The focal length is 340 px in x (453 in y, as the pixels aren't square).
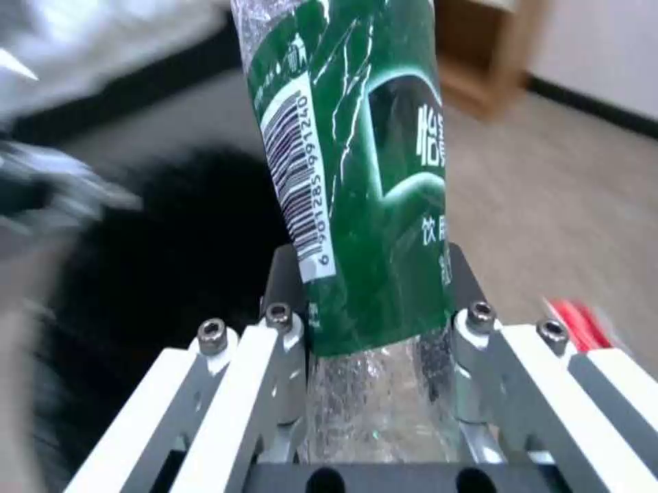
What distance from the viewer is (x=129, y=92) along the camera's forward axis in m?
0.709

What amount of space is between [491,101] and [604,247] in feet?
1.678

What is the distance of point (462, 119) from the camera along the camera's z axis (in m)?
1.198

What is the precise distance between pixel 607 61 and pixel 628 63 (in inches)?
2.16

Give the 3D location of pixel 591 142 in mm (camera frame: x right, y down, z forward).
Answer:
(877, -272, 1119)

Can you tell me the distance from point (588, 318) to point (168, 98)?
1.002 metres

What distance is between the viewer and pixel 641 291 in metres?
0.750

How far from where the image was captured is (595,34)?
3.685ft

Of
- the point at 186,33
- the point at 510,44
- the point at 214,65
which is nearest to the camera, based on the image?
the point at 186,33

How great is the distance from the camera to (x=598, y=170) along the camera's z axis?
3.359 ft

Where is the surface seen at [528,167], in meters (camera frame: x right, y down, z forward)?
(0.612, -0.190, 1.030)

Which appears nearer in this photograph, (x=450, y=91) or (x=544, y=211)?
(x=544, y=211)

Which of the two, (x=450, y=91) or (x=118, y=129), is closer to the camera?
(x=118, y=129)

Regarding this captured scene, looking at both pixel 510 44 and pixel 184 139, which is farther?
pixel 510 44

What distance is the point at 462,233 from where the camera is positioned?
33.45 inches

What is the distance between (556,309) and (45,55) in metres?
1.035

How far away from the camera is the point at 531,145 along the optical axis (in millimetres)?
1105

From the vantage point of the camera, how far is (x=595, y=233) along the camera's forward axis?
0.860 m

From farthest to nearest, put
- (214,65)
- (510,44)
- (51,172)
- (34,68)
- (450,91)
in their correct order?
(450,91) > (510,44) > (214,65) > (34,68) > (51,172)

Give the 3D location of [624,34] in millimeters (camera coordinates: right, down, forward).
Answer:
(944, -520, 1075)

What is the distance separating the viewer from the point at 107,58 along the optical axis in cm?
62.7

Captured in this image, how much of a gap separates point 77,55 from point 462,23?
1314mm

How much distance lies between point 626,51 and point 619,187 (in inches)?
15.11
